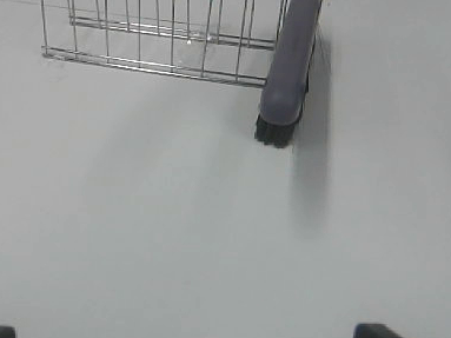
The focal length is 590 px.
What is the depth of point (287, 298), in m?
0.435
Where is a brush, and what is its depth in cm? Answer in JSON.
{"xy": [290, 50], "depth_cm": 51.8}
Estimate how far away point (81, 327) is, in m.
0.414
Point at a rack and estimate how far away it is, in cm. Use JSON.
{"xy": [159, 21], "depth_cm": 72.3}
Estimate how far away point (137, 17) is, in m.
0.727
